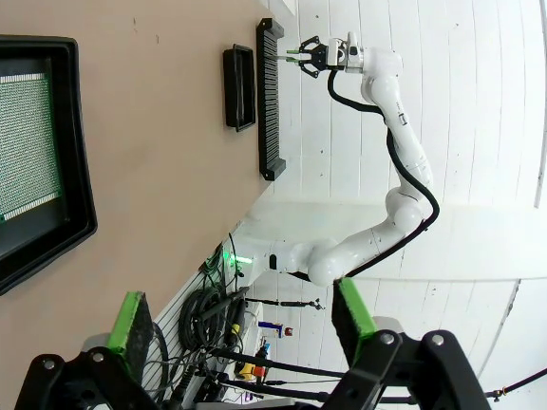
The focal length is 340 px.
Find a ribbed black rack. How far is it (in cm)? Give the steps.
Pixel: (269, 30)
Endpoints: (269, 18), (272, 180)
Apparent size = √((272 − 269)² + (180 − 18)²) = 162 px
Real size ≈ 48.4 cm
Distance from the camera = focal length × real size / apparent size = 340 × 48.4 / 162 = 101.6 cm
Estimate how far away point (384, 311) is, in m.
2.256
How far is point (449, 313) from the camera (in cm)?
217.0
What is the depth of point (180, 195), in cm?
55.5
